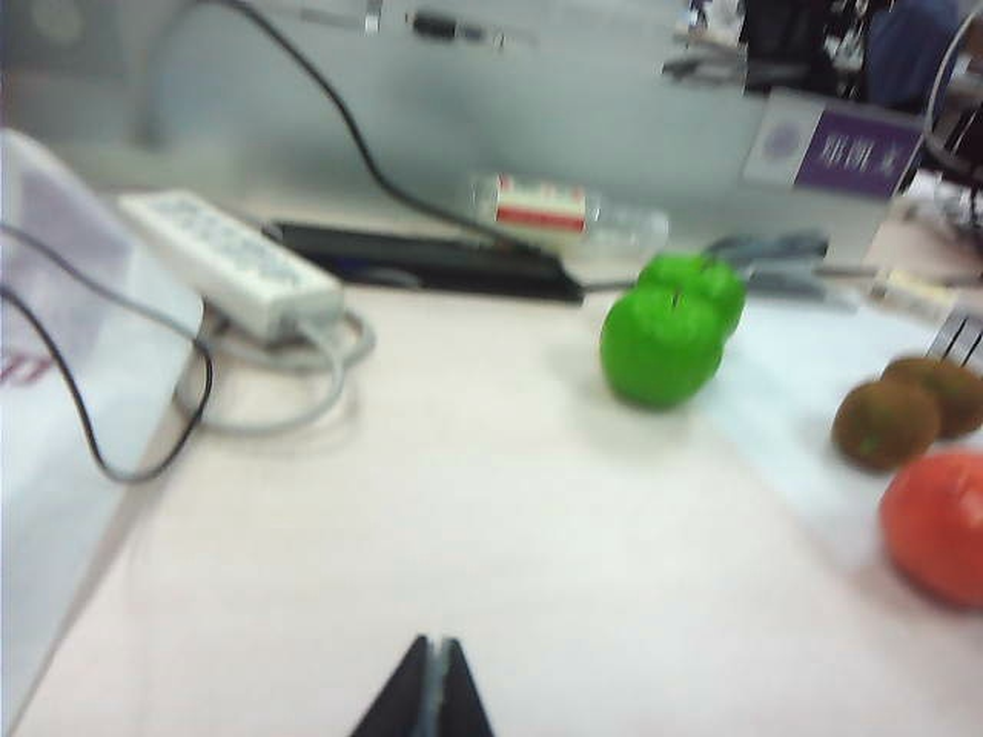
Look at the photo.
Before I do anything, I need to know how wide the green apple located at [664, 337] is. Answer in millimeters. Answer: around 76 mm
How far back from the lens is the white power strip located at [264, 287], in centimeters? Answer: around 41.7 cm
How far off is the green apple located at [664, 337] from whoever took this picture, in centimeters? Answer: around 42.6 cm
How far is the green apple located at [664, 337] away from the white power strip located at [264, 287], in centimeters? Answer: around 24.2 cm
